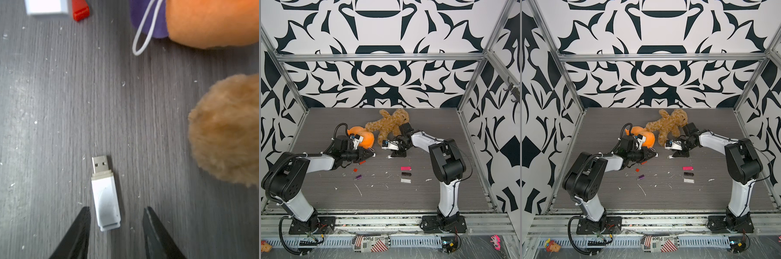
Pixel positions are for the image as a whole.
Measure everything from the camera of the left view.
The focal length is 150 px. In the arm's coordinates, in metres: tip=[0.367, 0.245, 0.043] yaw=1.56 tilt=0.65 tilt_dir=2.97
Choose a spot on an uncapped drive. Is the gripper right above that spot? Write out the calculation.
Uncapped drive: at (103, 193)
Spot straight below the gripper: (117, 204)
Error right in the picture: about -0.011 m
Error up in the picture: about 0.008 m
Picture right, in the arm's axes = (cos(yaw), sin(yaw)) = (cos(1.56), sin(1.56)) = (0.011, 1.000)
Picture up, in the arm's axes = (-sin(yaw), cos(yaw)) = (-1.000, 0.011)
Move = error right * picture right + error up * picture up = -0.011 * (0.011, 1.000) + 0.008 * (-1.000, 0.011) = (-0.008, -0.011) m
Goal = tip + move = (0.367, 0.245) + (-0.008, -0.011) = (0.359, 0.234) m
Length of the move = sqrt((-0.008)^2 + (-0.011)^2) = 0.014 m
Lined up (within 0.02 m)? 0.014 < 0.02, so yes
